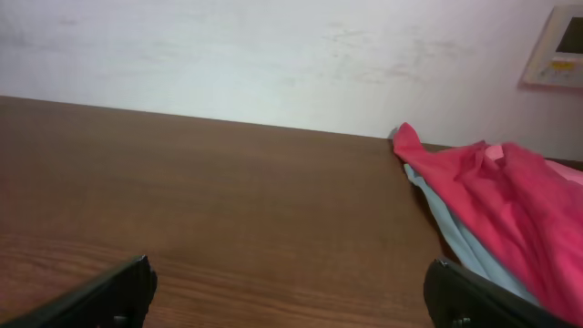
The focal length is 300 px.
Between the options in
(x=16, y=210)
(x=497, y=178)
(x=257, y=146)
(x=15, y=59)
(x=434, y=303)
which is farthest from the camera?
(x=15, y=59)

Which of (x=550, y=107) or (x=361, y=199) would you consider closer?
(x=361, y=199)

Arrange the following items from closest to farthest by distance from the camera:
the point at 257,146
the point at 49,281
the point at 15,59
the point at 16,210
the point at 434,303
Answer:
the point at 434,303
the point at 49,281
the point at 16,210
the point at 257,146
the point at 15,59

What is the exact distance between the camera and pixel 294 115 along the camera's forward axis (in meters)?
0.62

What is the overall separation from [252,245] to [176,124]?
1.228 feet

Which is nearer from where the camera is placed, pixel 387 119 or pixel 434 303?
pixel 434 303

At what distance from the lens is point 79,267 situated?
0.29m

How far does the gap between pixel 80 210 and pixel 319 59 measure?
0.45m

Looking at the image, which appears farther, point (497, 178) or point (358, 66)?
point (358, 66)

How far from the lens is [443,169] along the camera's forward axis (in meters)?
0.47

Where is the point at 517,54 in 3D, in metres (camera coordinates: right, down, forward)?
(0.408, -0.194, 0.522)

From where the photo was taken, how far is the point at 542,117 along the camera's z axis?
56.9cm

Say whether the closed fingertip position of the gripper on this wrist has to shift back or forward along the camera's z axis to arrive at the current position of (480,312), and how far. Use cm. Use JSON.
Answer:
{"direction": "back", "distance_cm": 2.5}

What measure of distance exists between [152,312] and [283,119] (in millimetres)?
447

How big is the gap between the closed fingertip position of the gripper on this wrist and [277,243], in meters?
0.25

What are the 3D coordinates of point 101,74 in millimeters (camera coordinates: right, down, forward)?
(-397, -189, 622)

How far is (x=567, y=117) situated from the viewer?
1.855 feet

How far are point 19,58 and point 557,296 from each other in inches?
37.47

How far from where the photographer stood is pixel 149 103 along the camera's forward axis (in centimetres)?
64.2

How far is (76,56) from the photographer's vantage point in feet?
2.00

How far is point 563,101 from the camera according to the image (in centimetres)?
55.3

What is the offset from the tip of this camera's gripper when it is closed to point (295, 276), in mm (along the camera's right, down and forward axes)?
(7, 80, 205)

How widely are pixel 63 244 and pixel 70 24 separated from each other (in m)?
0.49

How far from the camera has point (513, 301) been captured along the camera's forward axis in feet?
0.21

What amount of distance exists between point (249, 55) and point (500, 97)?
0.49 metres

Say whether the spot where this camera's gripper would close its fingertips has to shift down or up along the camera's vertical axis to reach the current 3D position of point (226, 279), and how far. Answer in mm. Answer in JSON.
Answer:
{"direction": "down", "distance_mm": 80}

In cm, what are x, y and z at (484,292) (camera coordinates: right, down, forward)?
(4.6, 3.1, 6.9)
